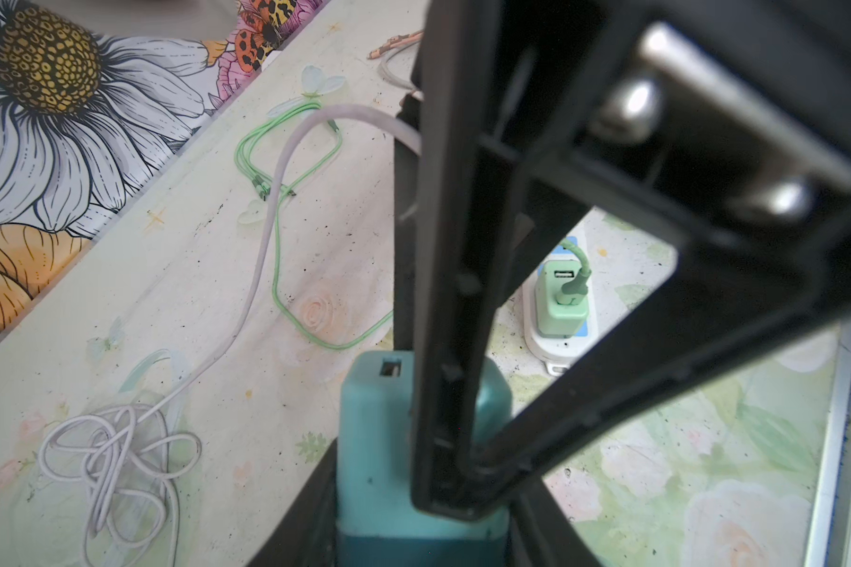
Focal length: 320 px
Does nudging the teal cube plug located at (561, 319) on its left side, as the camera sees it, move it closer or farther, relative to the teal charger plug located at (388, 534)?
Answer: farther
Would it be incorrect to say the teal cube plug located at (561, 319) sits farther from the lens than the teal charger plug located at (388, 534)?
Answer: no
If the teal charger plug located at (388, 534) is towed to the right on screen, is it being pulled toward the teal cube plug located at (561, 319)?
Answer: yes
Considering only the teal cube plug located at (561, 319) and the teal charger plug located at (388, 534), is the teal charger plug located at (388, 534) in the foreground or the background?
Answer: the foreground
